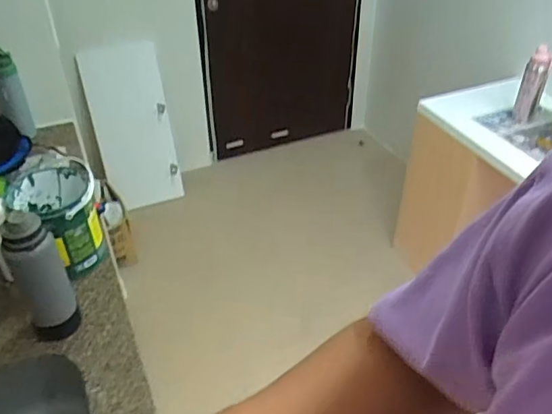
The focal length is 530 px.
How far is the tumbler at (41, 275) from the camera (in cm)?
100.5
